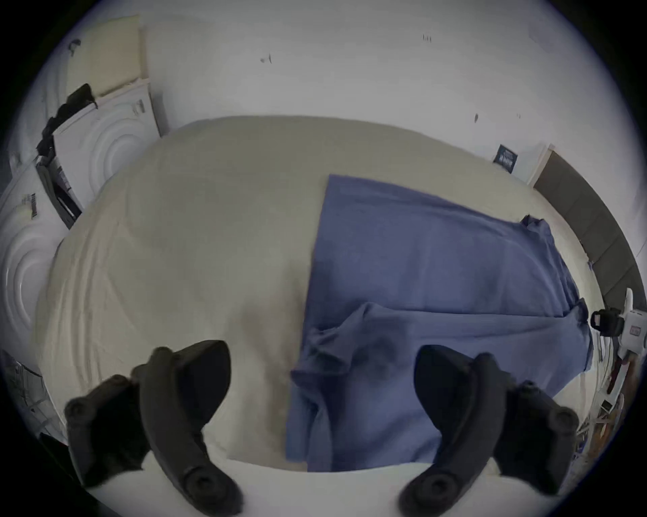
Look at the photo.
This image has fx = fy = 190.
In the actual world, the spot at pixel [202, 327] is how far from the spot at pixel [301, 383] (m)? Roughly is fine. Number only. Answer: 0.10
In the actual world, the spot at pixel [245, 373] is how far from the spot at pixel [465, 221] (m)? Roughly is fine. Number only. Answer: 0.34
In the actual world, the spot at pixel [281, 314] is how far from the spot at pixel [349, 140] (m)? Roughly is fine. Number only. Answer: 0.46
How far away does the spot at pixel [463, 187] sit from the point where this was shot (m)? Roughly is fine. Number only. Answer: 0.34
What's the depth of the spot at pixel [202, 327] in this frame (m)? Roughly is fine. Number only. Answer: 0.14
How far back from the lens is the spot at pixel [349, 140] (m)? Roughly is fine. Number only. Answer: 0.43
